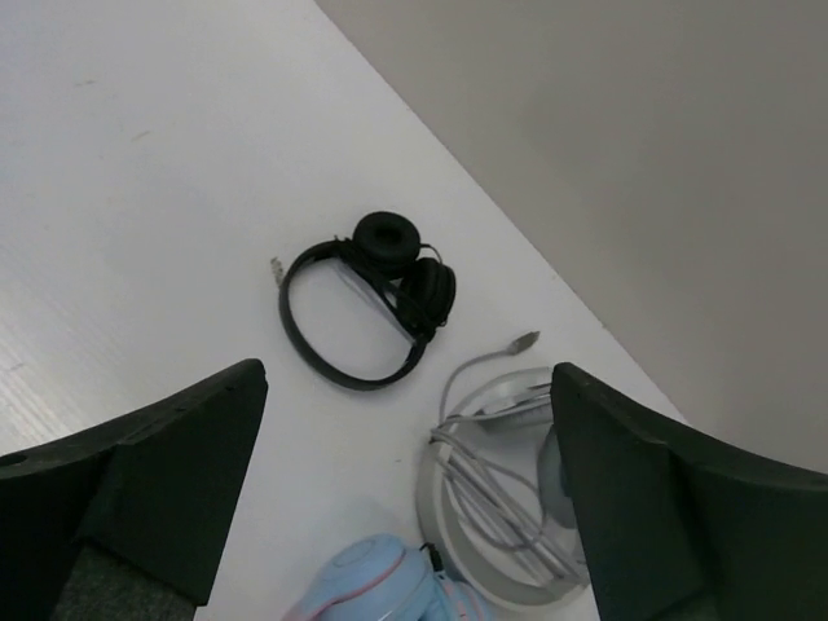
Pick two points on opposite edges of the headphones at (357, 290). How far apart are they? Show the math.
Actual span ~ 14.5 cm
Edges: (318, 244), (418, 361)
Apparent span = sqrt((418 - 318)**2 + (361 - 244)**2) = 154 px
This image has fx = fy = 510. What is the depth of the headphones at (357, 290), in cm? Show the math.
Distance from the camera = focal length * actual span / apparent span = 510 * 14.5 / 154 = 48.0 cm
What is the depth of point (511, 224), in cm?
67.1
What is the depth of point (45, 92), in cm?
42.7
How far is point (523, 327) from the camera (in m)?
0.61
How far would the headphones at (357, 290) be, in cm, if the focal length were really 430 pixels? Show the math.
Distance from the camera = focal length * actual span / apparent span = 430 * 14.5 / 154 = 40.5 cm
